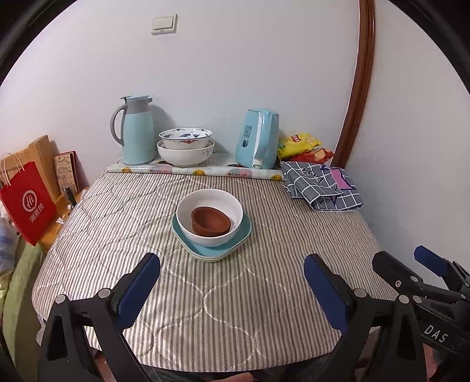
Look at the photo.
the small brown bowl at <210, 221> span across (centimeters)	7
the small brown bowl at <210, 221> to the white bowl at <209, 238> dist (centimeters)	5
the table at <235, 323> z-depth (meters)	0.24
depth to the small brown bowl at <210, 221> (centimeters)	33
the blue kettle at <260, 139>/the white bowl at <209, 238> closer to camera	white bowl
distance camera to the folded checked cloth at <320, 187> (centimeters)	49
